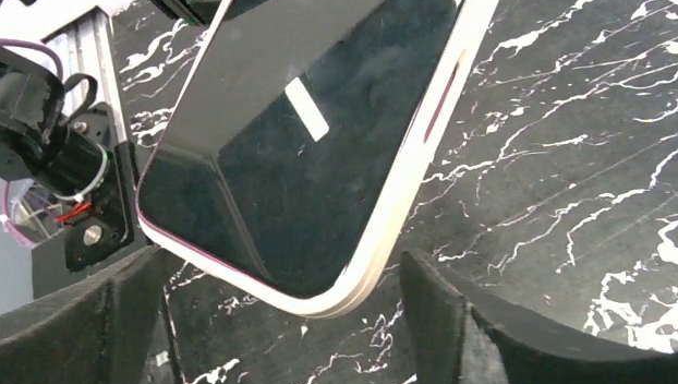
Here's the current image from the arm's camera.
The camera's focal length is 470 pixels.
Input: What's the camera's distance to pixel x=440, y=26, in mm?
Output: Around 101 mm
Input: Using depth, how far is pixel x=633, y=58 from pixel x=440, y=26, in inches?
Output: Around 12.3 in
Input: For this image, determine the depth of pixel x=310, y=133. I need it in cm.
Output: Around 10.7 cm
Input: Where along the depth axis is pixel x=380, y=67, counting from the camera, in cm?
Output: Around 10.5 cm
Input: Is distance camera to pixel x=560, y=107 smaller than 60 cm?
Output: Yes
